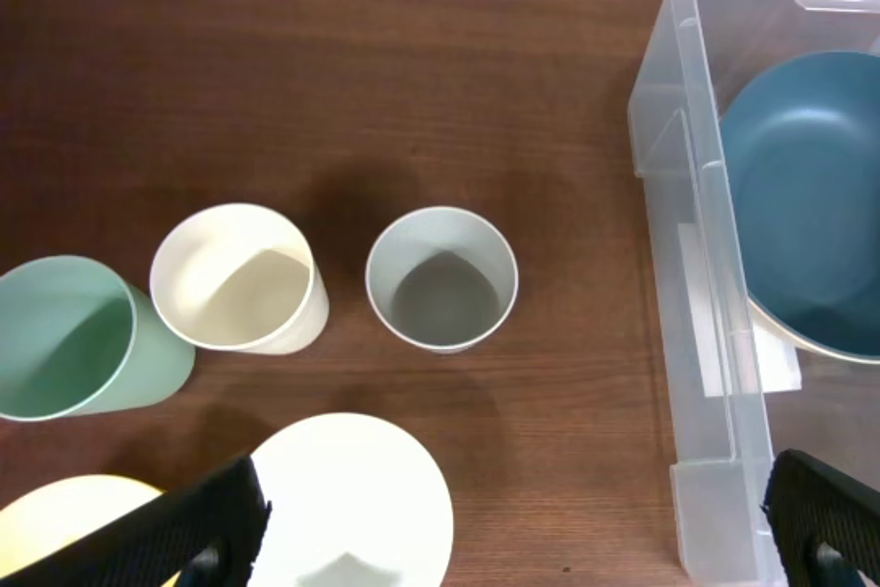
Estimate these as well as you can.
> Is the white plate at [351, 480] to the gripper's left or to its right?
left
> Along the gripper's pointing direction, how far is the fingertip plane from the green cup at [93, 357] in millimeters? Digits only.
191
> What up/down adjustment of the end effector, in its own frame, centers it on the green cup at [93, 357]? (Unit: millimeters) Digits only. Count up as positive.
-98
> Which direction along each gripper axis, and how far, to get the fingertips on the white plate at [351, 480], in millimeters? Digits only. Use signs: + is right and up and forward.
-100, -162, 160
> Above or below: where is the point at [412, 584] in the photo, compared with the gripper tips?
below
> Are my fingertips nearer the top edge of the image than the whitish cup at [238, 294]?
no
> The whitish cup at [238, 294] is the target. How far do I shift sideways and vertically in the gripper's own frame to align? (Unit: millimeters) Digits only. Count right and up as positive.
-175, -71
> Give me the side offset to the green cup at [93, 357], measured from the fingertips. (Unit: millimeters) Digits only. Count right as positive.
-253
